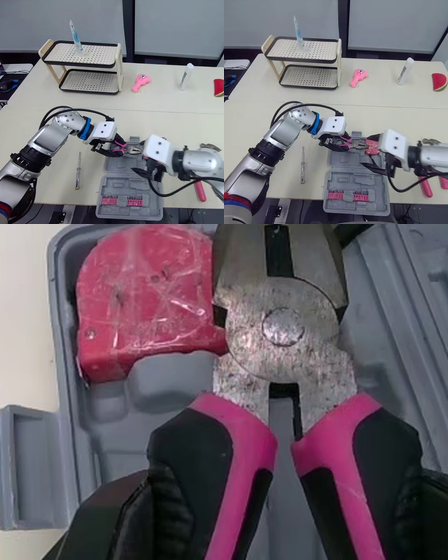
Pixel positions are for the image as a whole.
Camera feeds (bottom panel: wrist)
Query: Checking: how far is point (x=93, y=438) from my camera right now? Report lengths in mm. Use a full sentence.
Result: Point (x=93, y=438) sits 185 millimeters from the camera.
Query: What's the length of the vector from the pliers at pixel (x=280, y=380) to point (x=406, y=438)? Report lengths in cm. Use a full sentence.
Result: Between the pliers at pixel (x=280, y=380) and point (x=406, y=438), the distance is 2.9 centimeters.
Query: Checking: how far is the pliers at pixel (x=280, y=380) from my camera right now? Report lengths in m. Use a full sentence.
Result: The pliers at pixel (x=280, y=380) has a depth from the camera of 0.104 meters.
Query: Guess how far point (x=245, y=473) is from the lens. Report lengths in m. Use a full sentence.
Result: Looking through the camera, point (x=245, y=473) is about 0.081 meters away.
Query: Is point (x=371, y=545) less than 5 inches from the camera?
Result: yes
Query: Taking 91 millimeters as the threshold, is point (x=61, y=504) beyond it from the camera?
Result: yes
